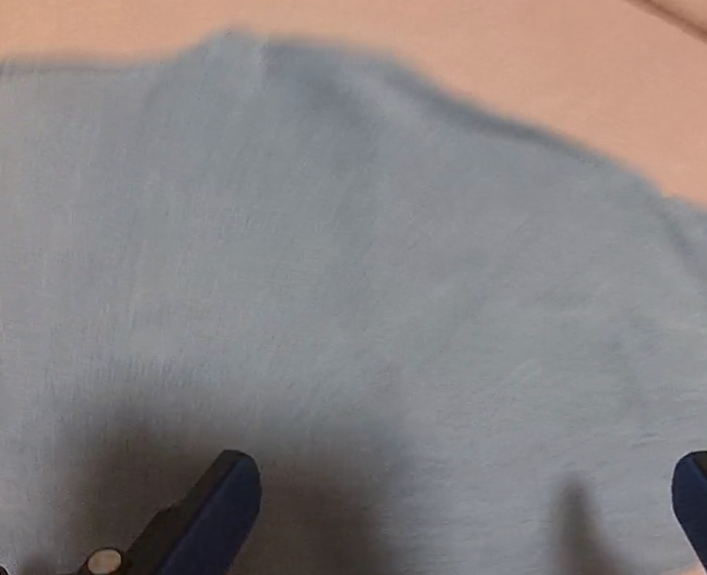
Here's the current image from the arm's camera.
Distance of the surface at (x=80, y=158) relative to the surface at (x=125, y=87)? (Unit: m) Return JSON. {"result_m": 0.035}
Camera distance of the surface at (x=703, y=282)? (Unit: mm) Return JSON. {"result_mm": 190}
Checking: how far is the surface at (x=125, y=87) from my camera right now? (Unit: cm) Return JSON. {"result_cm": 16.9}
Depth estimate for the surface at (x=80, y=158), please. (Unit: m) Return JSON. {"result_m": 0.154}
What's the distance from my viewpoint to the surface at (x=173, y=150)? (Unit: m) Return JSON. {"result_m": 0.163}
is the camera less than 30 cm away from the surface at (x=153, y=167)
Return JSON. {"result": true}
